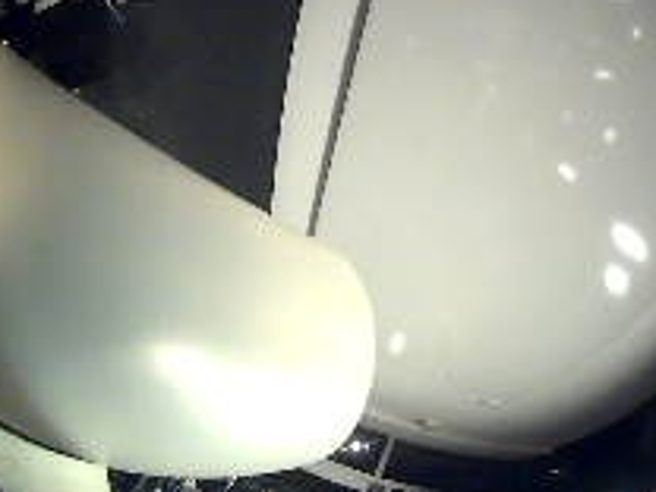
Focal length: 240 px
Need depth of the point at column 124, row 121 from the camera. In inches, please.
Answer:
Looks like 8.4 in.
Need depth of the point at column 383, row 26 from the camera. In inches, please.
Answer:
Looks like 13.8 in.
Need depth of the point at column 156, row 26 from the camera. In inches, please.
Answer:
Looks like 6.7 in.
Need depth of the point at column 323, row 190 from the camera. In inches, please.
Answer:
Looks like 25.5 in.
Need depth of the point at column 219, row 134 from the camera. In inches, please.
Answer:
Looks like 14.9 in.
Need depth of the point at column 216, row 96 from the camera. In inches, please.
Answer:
Looks like 12.9 in.
